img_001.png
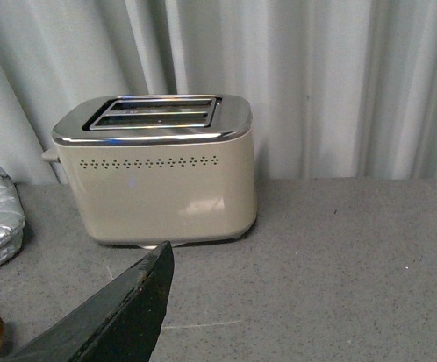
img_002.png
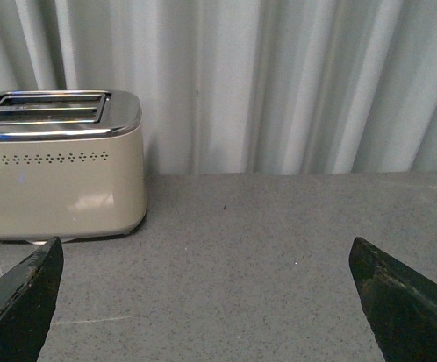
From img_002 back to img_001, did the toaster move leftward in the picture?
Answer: No.
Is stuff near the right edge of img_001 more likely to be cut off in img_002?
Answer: No.
